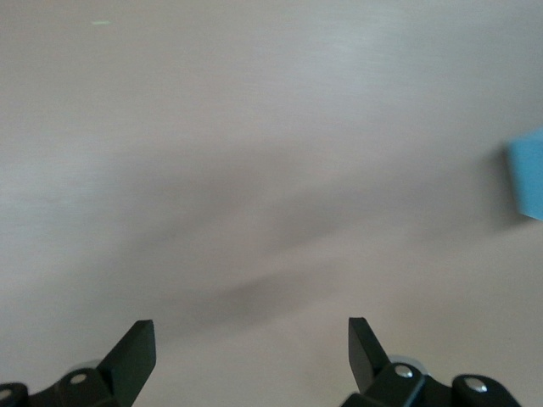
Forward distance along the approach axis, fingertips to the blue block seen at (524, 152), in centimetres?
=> 5.5 cm in the pointing direction.
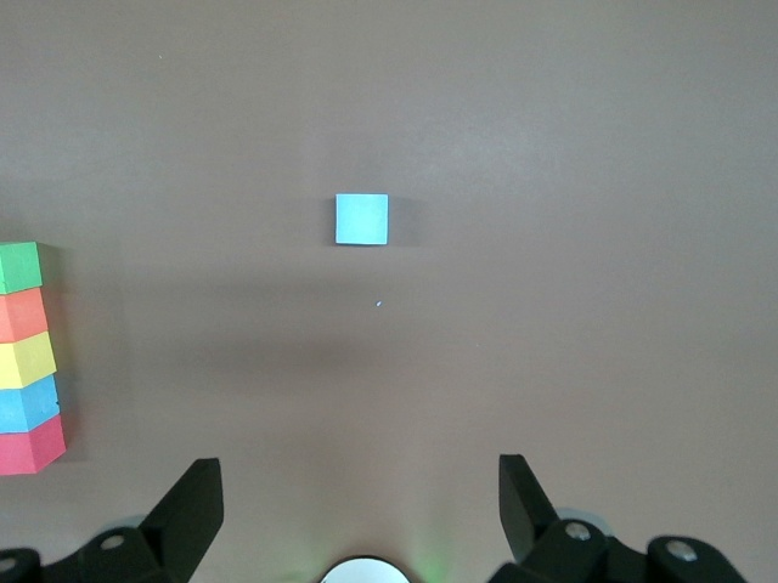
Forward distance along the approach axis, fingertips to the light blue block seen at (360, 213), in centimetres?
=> 40.6 cm in the pointing direction.
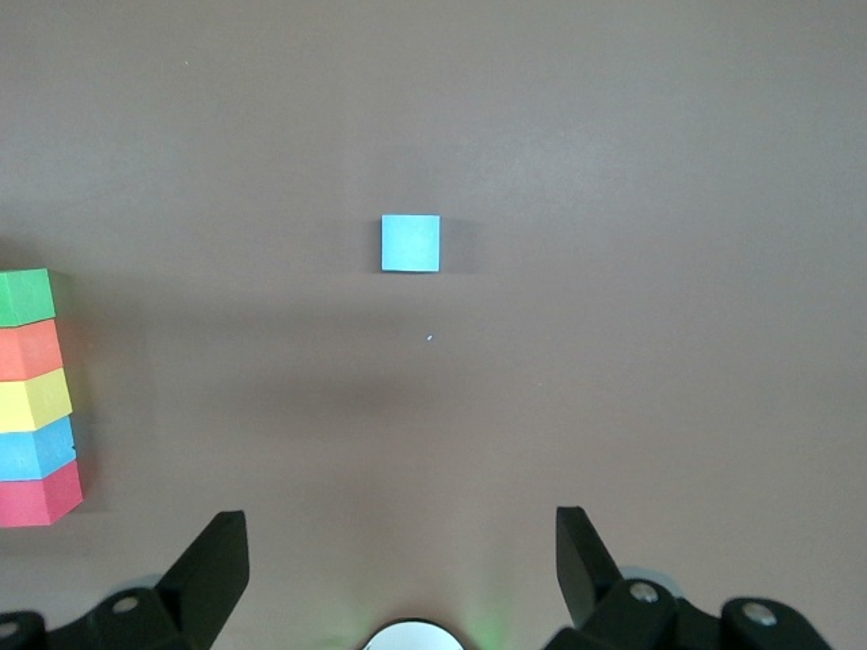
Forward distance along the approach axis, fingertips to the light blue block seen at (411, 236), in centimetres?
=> 40.4 cm in the pointing direction.
